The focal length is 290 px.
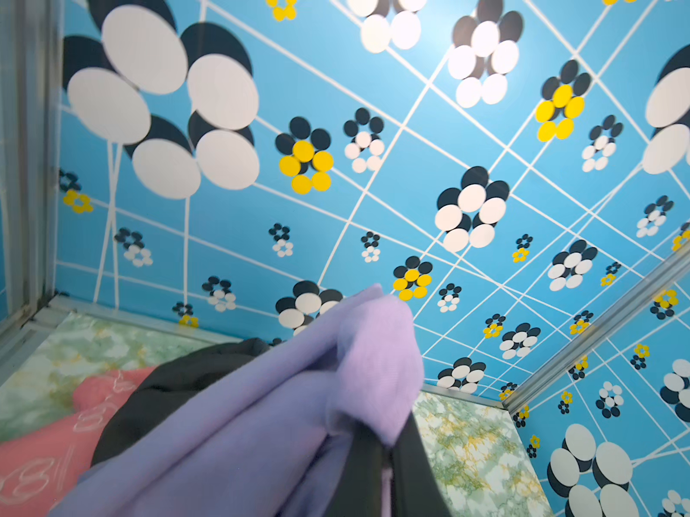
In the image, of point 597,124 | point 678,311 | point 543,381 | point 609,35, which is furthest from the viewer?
point 543,381

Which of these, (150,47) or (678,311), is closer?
(150,47)

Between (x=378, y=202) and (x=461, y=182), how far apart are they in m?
0.160

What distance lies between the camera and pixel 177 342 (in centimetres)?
62.6

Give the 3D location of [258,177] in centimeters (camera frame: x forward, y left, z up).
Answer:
(50.4, 14.1, 12.9)

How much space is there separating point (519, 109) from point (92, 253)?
0.776 meters

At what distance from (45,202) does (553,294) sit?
1.009m

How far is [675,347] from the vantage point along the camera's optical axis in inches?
23.21

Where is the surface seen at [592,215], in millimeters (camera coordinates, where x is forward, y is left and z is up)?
(553, -533, 86)

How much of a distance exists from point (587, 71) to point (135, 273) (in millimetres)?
861

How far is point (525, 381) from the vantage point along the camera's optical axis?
879mm

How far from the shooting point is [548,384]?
2.736 ft

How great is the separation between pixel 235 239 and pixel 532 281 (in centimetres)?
66.7

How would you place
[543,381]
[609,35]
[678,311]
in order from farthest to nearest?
1. [543,381]
2. [678,311]
3. [609,35]

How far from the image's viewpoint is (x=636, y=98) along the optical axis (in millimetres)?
428

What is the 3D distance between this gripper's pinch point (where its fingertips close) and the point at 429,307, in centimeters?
63.1

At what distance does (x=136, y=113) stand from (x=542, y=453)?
3.906 ft

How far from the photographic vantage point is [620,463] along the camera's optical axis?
64.0 cm

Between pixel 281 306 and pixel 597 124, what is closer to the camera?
pixel 597 124

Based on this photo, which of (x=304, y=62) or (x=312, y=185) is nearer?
(x=304, y=62)

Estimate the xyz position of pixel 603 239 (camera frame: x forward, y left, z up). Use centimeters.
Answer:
(58.7, -59.3, 3.9)

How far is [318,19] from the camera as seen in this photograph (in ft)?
1.247

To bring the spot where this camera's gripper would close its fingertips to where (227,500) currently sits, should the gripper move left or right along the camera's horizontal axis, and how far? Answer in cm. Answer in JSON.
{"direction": "left", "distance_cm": 4.2}

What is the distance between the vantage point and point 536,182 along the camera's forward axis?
513 mm

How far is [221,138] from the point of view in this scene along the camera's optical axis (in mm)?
467

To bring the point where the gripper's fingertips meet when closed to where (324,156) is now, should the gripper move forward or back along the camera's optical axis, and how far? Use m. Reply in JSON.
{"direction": "forward", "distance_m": 0.389}

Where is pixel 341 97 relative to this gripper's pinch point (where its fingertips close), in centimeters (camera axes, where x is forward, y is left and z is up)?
(33.7, 1.6, 27.6)
